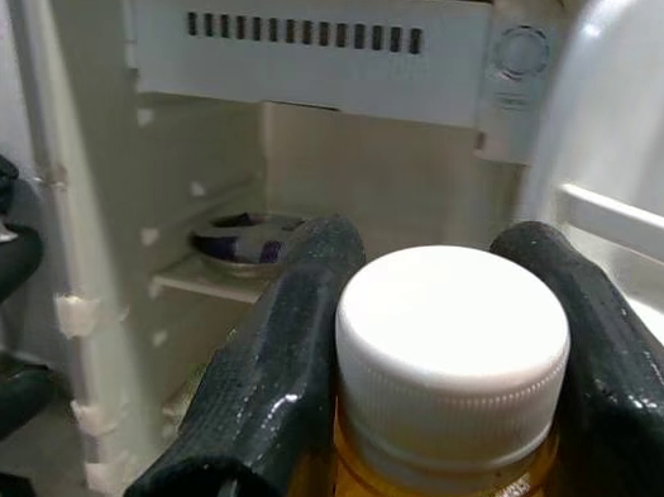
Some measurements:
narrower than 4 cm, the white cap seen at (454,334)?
Yep
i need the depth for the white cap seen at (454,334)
Approx. 61 mm
